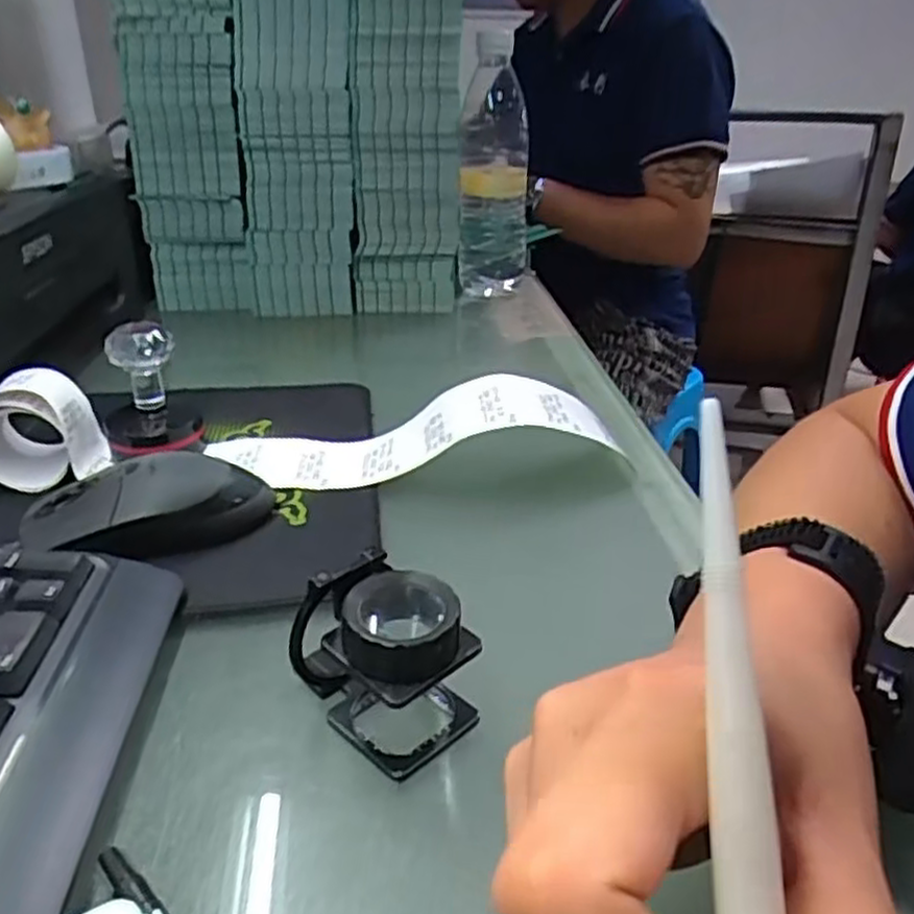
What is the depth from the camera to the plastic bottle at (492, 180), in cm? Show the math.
Edge pixels: (494, 29), (491, 297)
True size across the view ≈ 25.2 cm
Size in pixels = √((494 - 491)² + (297 - 29)²) = 268 px
Focal length ≈ 790 px
Depth = focal length × true size / size in pixels = 790 × 25.2 / 268 = 74.3 cm
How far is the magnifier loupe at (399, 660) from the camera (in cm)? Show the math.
Edge pixels: (321, 573), (440, 753)
True size across the view ≈ 7.5 cm
Size in pixels = √((440 - 321)² + (753 - 573)²) = 216 px
Depth = focal length × true size / size in pixels = 790 × 7.5 / 216 = 27.4 cm
